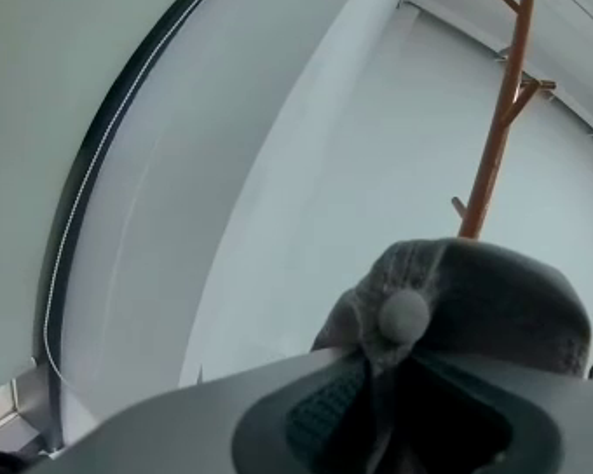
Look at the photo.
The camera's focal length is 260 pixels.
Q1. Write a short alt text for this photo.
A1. Gripper holding a cap near a wooden coat rack

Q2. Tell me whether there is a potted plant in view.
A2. No, there is no potted plant in view.

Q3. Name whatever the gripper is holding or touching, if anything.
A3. a dark grey cap

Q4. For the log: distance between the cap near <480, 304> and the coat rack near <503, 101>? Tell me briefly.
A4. Straight line: 42.1 centimetres.

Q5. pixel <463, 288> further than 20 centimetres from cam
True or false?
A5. False

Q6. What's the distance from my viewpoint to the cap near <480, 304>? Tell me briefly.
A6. Looks like 8.4 centimetres.

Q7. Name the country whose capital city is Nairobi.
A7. Nairobi is the capital of Kenya.

